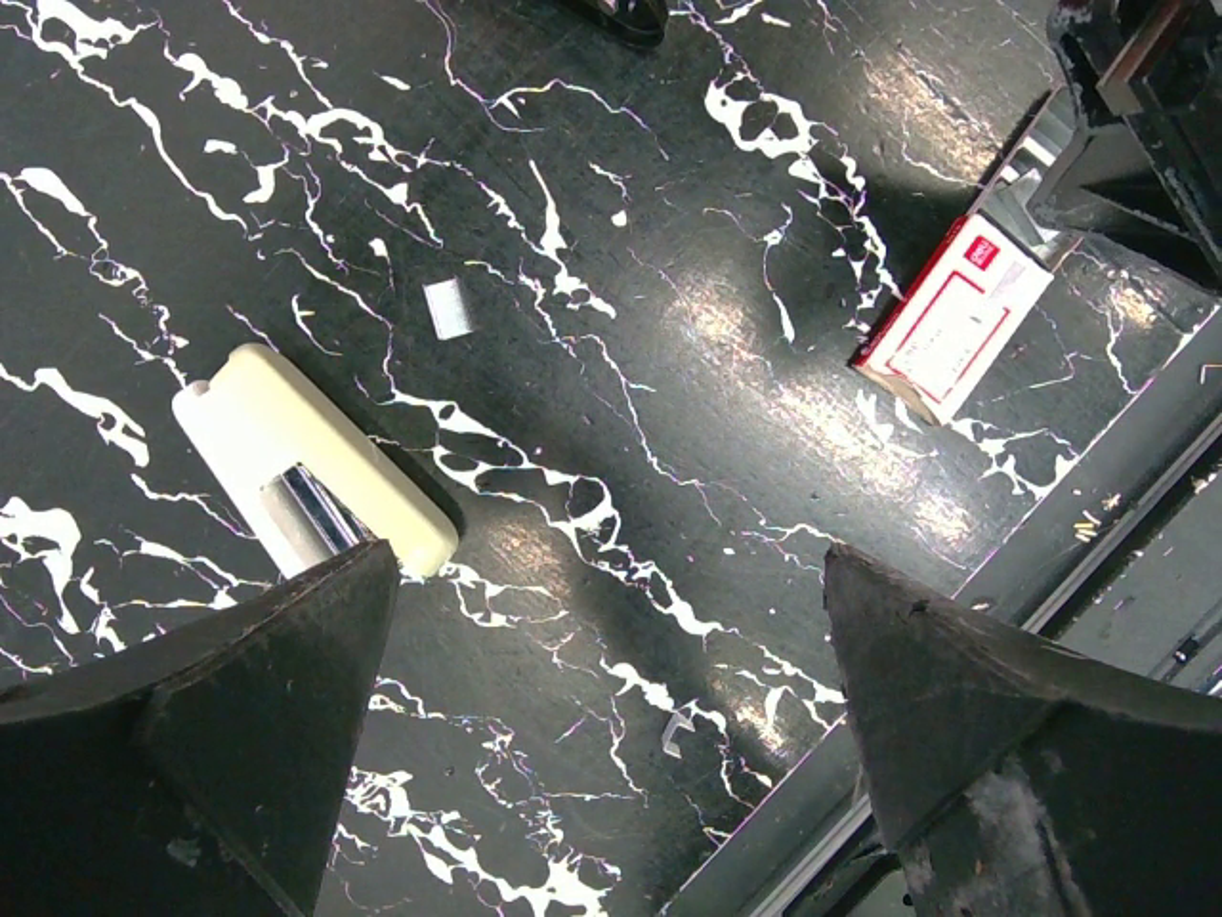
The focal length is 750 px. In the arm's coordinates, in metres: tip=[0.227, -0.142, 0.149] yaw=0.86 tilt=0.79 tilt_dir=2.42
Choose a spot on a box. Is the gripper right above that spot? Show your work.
Box: pixel (953, 318)
Going straight down, the gripper lands at: (603, 489)
Offset right in the image ≈ 0.128 m
Offset up in the image ≈ 0.066 m
Image right, in the arm's axes = (cos(yaw), sin(yaw)) = (cos(0.86), sin(0.86)) = (0.652, 0.758)
Image up, in the arm's axes = (-sin(yaw), cos(yaw)) = (-0.758, 0.652)
Move = offset right × image right + offset up × image up = 0.128 × (0.652, 0.758) + 0.066 × (-0.758, 0.652) = (0.033, 0.140) m
New position = tip + move = (0.227, -0.142) + (0.033, 0.140) = (0.260, -0.002) m
Length of the move = √(0.033² + 0.140²) = 0.144 m
Lined up (within 0.02 m)? 0.144 ≥ 0.02, so no
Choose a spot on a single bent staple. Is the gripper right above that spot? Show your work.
Single bent staple: pixel (680, 726)
Going straight down, the gripper lands at: (603, 489)
Offset right in the image ≈ 0.033 m
Offset up in the image ≈ -0.096 m
Image right, in the arm's axes = (cos(yaw), sin(yaw)) = (cos(0.86), sin(0.86)) = (0.652, 0.758)
Image up, in the arm's axes = (-sin(yaw), cos(yaw)) = (-0.758, 0.652)
Move = offset right × image right + offset up × image up = 0.033 × (0.652, 0.758) + (-0.096) × (-0.758, 0.652) = (0.094, -0.038) m
New position = tip + move = (0.227, -0.142) + (0.094, -0.038) = (0.321, -0.180) m
Length of the move = √(0.094² + (-0.038)²) = 0.101 m
Lined up (within 0.02 m)? 0.101 ≥ 0.02, so no
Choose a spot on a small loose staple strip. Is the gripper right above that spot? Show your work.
Small loose staple strip: pixel (447, 304)
Going straight down, the gripper lands at: (603, 489)
Offset right in the image ≈ -0.059 m
Offset up in the image ≈ 0.070 m
Image right, in the arm's axes = (cos(yaw), sin(yaw)) = (cos(0.86), sin(0.86)) = (0.652, 0.758)
Image up, in the arm's axes = (-sin(yaw), cos(yaw)) = (-0.758, 0.652)
Move = offset right × image right + offset up × image up = -0.059 × (0.652, 0.758) + 0.070 × (-0.758, 0.652) = (-0.092, 0.001) m
New position = tip + move = (0.227, -0.142) + (-0.092, 0.001) = (0.135, -0.141) m
Length of the move = √((-0.092)² + 0.001²) = 0.092 m
Lined up (within 0.02 m)? 0.092 ≥ 0.02, so no
